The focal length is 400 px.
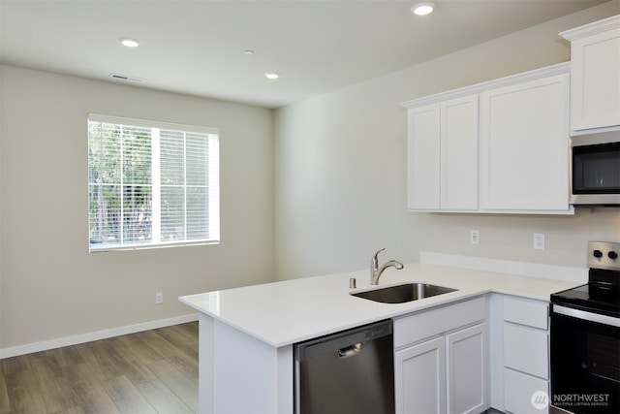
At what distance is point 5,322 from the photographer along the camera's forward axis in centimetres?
367

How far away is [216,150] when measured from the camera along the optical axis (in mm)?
5016

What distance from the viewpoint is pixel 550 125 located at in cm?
246

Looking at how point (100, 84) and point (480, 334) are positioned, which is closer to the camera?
point (480, 334)

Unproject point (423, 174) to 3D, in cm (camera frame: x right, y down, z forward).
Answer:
(92, -26, 321)

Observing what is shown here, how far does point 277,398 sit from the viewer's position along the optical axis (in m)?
1.63

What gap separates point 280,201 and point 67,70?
2.77 m

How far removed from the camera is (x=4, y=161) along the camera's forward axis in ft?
12.0

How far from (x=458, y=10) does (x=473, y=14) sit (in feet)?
0.44

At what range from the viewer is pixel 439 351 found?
89.7 inches

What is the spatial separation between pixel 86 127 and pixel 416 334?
12.3 feet

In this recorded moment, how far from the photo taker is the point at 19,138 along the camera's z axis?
12.2ft

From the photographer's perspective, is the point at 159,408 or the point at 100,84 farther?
the point at 100,84

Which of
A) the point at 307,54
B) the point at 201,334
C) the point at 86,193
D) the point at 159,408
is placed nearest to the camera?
the point at 201,334

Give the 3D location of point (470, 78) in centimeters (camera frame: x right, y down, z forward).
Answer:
(131, -105, 325)

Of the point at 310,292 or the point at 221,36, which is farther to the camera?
the point at 221,36

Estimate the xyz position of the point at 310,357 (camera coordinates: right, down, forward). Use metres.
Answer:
(0.00, 0.64, 1.70)

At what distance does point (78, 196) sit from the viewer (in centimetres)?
405

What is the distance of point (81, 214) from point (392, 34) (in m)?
3.41

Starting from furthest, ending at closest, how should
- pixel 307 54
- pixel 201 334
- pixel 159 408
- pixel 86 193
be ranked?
pixel 86 193 → pixel 307 54 → pixel 159 408 → pixel 201 334

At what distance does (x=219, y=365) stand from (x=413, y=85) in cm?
288

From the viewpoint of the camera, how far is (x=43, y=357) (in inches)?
145

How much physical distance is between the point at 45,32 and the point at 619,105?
3752mm
